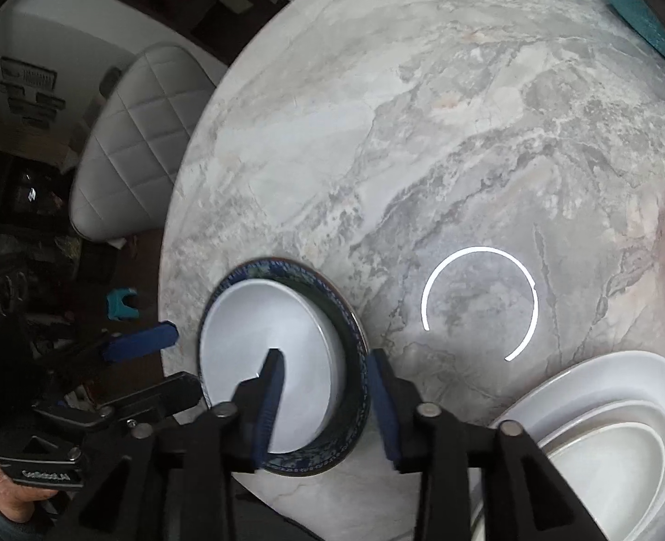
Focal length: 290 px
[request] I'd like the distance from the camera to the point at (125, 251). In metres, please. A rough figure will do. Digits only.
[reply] 1.98
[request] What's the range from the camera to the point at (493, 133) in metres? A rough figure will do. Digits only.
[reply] 0.17
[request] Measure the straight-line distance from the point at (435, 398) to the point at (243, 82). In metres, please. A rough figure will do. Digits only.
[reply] 0.42
